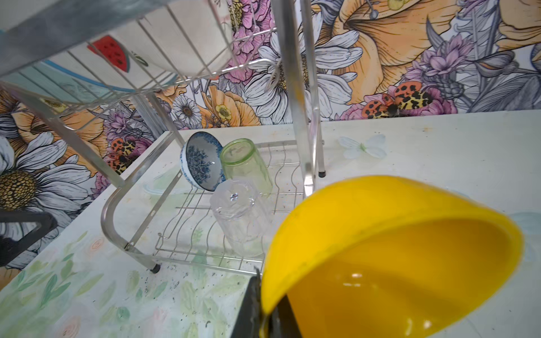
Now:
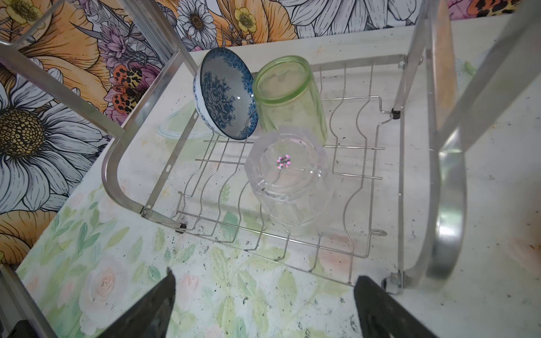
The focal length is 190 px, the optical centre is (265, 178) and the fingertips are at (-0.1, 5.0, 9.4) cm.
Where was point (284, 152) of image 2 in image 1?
[235, 191]
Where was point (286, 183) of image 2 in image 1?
[234, 208]
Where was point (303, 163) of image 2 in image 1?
[245, 197]
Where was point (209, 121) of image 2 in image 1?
[190, 178]
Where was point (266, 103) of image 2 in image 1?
[228, 164]
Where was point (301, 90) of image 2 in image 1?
[247, 157]
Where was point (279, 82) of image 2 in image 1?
[236, 153]
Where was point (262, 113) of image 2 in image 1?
[225, 171]
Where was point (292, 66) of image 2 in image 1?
[245, 144]
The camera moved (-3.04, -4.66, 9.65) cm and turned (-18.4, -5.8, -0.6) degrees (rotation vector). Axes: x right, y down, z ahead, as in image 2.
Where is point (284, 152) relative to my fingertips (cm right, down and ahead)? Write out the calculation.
Same point in image 1: (235, 191)
Lens distortion: small
Corrected for the turn = (235, 191) rotated by (18.4, 5.8, 0.6) degrees = (254, 129)
Shift in x = 254 - 284 = -30 px
Pixels from centre = 254 - 265 = -11 px
Depth = (focal length * move right - pixels from centre * move ahead) / shift = (190 * (-3.04) - (-11) * 9.65) / (-30) = (-577.6 - (-106.15)) / (-30) = -471.45 / (-30) = 15.7 cm
Right of the camera: about 1.6 cm
Down from the camera: about -2.0 cm
From the fingertips = (right, down, depth) - fingertips = (1.6, -2.0, 15.7) - (-0.1, 5.0, 9.4) = (1.7, -7.0, 6.3) cm
Between the fingers? no
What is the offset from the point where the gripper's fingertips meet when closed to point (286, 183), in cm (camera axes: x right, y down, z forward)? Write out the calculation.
Same point in image 1: (234, 208)
Lens distortion: small
Corrected for the turn = (234, 208) rotated by (18.4, 5.8, 0.6) degrees = (254, 146)
Shift in y = 146 - 183 = -37 px
Pixels from centre = 146 - 178 = -32 px
Depth = (focal length * move down - pixels from centre * move ahead) / shift = (190 * (-4.66) - (-32) * 9.65) / (-37) = (-885.4 - (-308.8)) / (-37) = -576.6 / (-37) = 15.6 cm
Right of the camera = (x - centre x) * depth / focal length = (286 - 265) * 15.6 / 190 = 1.7 cm
Down from the camera = (y - centre y) * depth / focal length = (183 - 178) * 15.6 / 190 = 0.4 cm
From the fingertips = (right, down, depth) - fingertips = (1.7, 0.4, 15.6) - (-0.1, 5.0, 9.4) = (1.8, -4.6, 6.2) cm
Between the fingers? no
